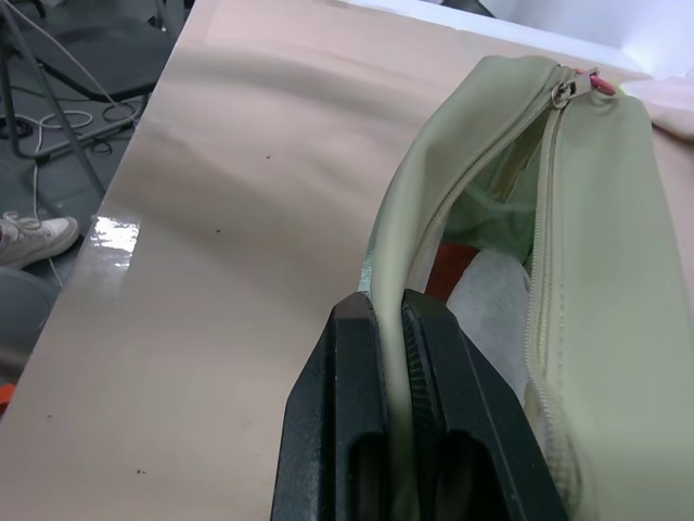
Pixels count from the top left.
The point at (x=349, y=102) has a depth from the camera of 44.0 centimeters.
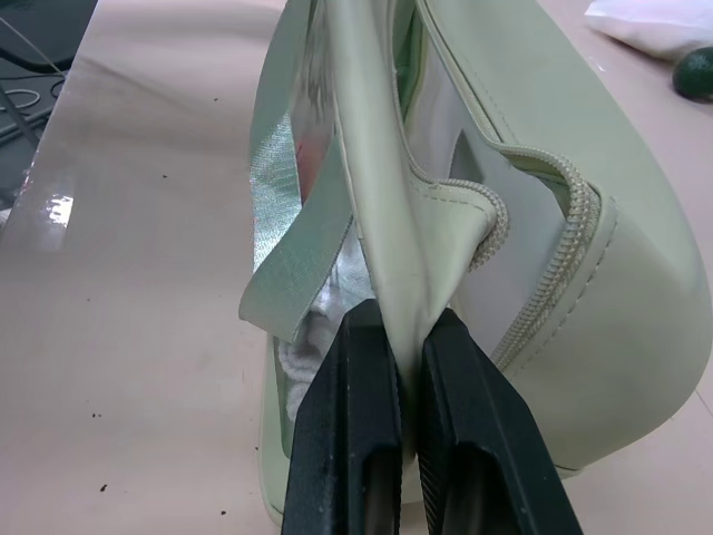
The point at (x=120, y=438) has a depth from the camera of 17.8 centimeters.
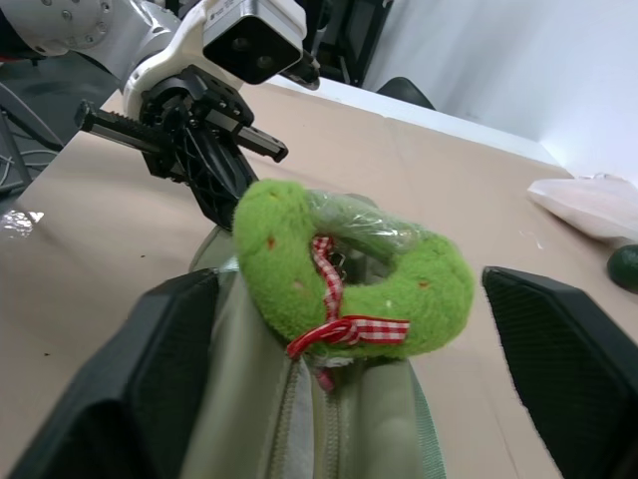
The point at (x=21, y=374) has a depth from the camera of 21.3 centimeters.
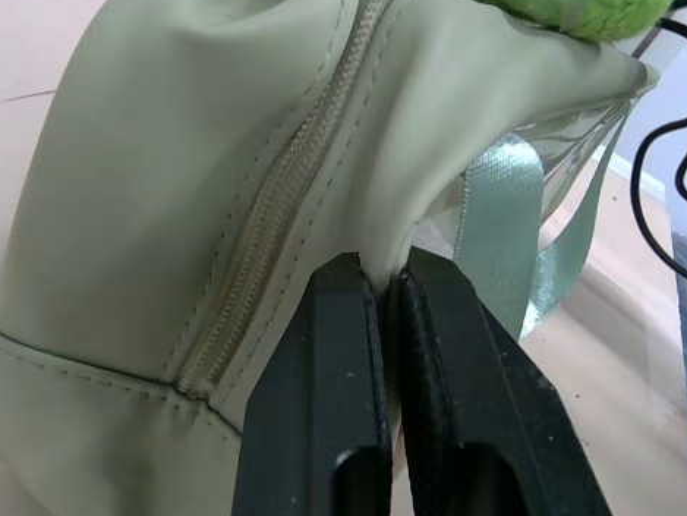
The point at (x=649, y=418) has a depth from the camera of 32.1 centimeters.
